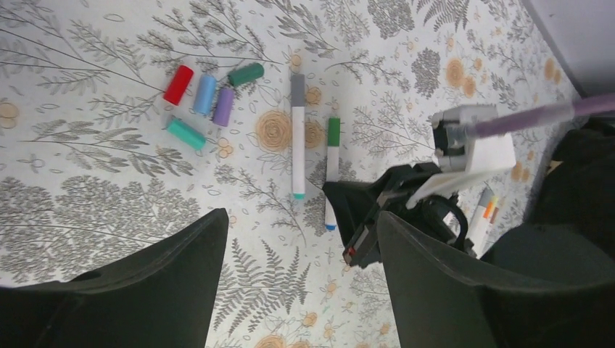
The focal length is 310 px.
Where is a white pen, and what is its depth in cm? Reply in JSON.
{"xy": [297, 79], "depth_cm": 30.2}
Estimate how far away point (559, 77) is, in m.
0.61
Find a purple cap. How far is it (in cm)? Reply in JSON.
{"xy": [227, 94], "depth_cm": 26.2}
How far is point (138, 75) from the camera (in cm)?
23.4
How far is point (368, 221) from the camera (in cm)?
24.7
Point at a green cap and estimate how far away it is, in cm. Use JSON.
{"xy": [333, 121], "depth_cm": 32.6}
